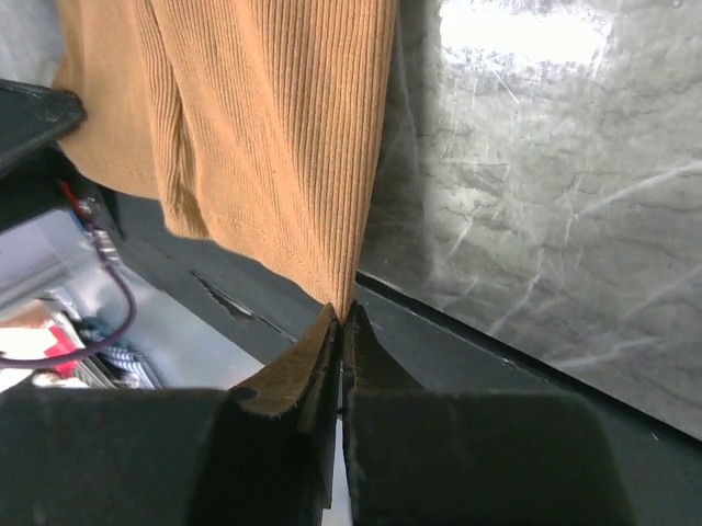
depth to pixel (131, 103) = 18.1 centimetres
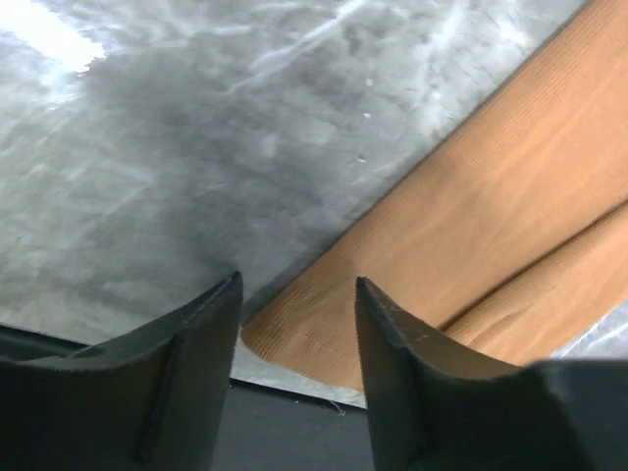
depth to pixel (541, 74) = 14.0 centimetres
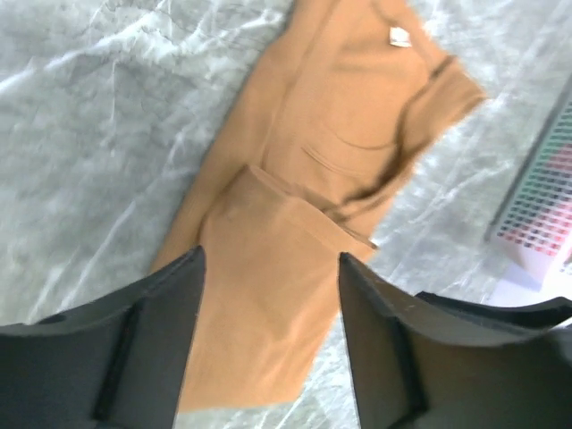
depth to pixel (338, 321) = 37.0 centimetres
